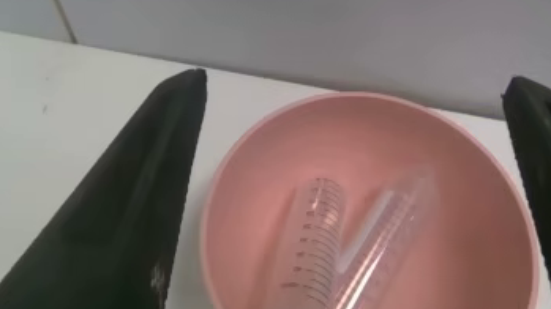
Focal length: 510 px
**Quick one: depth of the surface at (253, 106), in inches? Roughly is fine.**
around 14 inches

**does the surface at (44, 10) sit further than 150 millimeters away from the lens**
yes

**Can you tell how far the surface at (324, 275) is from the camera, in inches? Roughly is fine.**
around 10 inches

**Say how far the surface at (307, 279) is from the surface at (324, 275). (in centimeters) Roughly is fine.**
around 1 centimeter

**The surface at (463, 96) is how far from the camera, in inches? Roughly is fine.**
around 14 inches

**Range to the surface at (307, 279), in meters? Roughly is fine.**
around 0.26 meters

